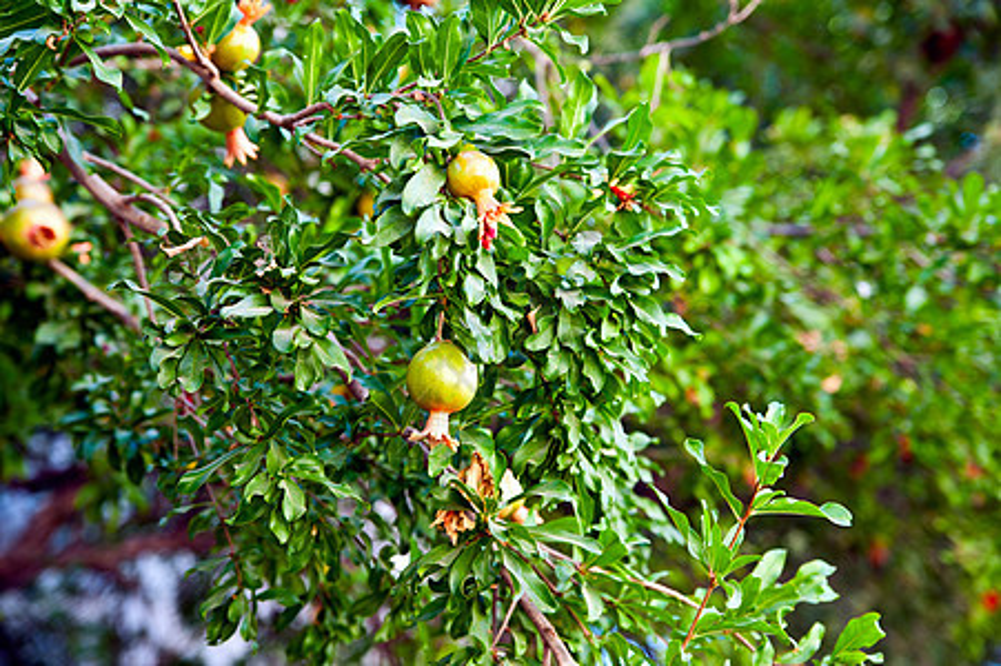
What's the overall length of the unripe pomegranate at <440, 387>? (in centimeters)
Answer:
6.3 centimeters
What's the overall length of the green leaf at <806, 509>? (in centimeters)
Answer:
5.9 centimeters
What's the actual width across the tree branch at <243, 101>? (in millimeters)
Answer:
8 millimeters
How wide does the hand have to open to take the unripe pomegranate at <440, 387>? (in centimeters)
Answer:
4.2 centimeters
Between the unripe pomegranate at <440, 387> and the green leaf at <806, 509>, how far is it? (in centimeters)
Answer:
23.3 centimeters
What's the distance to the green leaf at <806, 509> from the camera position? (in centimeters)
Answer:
65.4 centimeters
